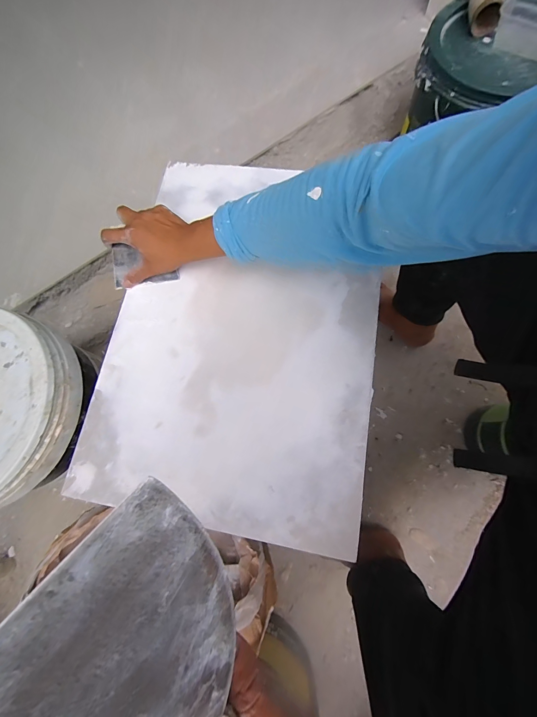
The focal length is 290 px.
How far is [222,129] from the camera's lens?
2.611 feet

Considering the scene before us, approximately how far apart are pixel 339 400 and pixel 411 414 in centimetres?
41.1

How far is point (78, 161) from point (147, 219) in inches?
25.62

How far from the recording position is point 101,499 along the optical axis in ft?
1.337

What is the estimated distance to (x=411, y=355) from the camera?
762 mm

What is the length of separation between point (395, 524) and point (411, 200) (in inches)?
26.81

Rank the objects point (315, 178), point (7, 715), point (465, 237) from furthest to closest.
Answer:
point (315, 178)
point (465, 237)
point (7, 715)

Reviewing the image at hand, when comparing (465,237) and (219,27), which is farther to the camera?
(219,27)

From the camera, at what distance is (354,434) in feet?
1.307

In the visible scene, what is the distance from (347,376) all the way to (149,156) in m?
0.863

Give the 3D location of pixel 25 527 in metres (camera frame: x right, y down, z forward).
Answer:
(-0.633, 0.438, 0.755)

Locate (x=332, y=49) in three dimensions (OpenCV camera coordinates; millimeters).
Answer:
(192, -927, 870)

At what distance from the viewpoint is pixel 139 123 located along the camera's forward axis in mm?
849

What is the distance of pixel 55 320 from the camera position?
805mm

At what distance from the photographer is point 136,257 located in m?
0.479

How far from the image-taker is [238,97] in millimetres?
810

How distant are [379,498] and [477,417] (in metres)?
0.311

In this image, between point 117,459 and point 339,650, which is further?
point 339,650

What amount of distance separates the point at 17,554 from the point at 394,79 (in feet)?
5.347

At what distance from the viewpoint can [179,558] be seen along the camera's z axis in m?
0.092

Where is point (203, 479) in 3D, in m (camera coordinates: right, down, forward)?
(-0.089, 0.166, 0.396)

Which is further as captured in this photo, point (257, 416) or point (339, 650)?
point (339, 650)

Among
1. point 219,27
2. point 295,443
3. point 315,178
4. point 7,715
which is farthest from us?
point 219,27
